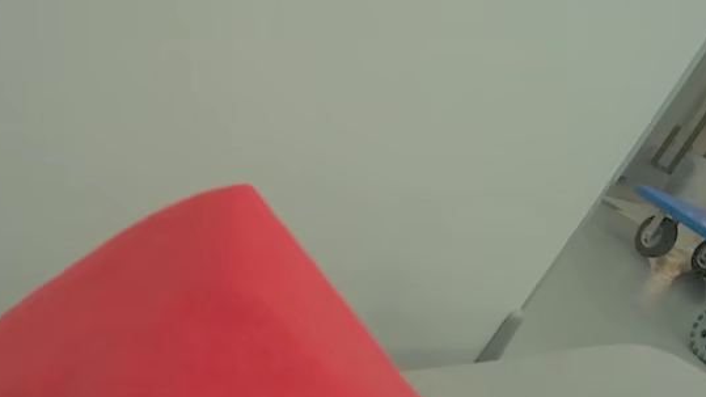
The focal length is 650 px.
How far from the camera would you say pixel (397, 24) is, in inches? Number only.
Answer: 23.7
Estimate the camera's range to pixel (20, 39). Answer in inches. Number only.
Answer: 16.1
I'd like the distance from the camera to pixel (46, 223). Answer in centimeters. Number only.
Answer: 49.0
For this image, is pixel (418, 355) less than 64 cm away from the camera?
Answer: no
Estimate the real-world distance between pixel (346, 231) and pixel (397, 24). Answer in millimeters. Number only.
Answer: 229
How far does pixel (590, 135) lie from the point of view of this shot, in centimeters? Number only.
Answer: 91.3
